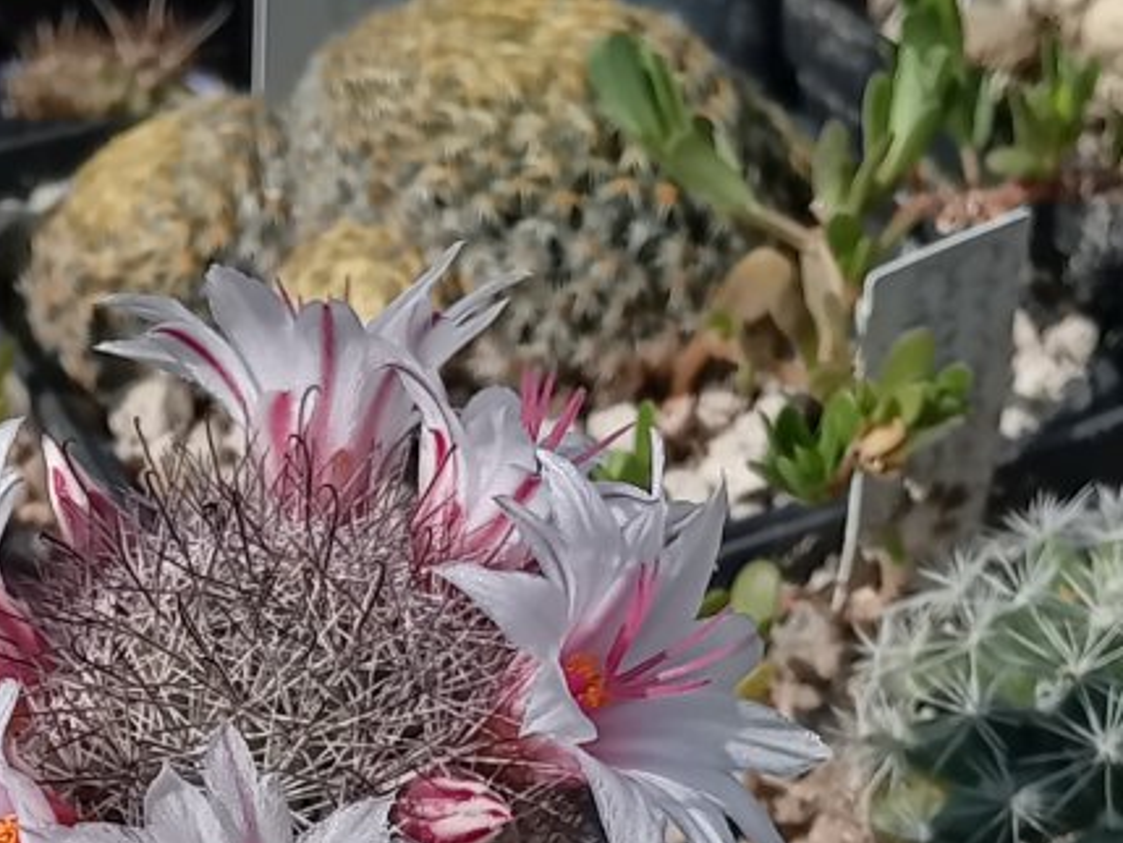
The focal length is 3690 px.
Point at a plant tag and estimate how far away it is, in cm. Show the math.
Location: (962, 333)
Endpoints: (930, 553), (962, 231)
Apparent size = sqrt((962 - 930)**2 + (553 - 231)**2) = 324 px
Actual size ~ 2.7 cm
Distance from the camera = focal length * actual size / apparent size = 3690 * 2.7 / 324 = 30.8 cm
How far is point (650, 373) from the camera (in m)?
0.351
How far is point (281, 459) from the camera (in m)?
0.247
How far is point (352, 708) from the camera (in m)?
0.231
